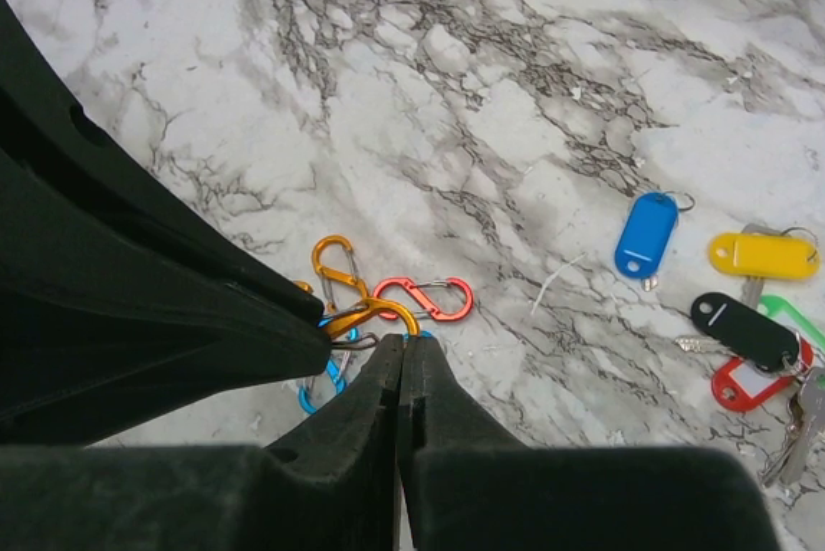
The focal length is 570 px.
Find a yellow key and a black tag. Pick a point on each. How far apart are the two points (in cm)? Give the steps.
Yellow key: pixel (736, 252), depth ~ 27.7 cm
Black tag: pixel (755, 337), depth ~ 25.7 cm
Gap in the image plane ~ 4.0 cm
Depth gap = 27.7 - 25.7 = 2.0 cm
Distance = sqrt(gap in the image plane**2 + depth gap**2) = sqrt(4.0**2 + 2.0**2) = 4.5 cm
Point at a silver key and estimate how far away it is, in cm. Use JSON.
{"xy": [822, 394], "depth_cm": 24.4}
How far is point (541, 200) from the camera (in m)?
0.302
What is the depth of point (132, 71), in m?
0.365
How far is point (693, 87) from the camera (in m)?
0.315
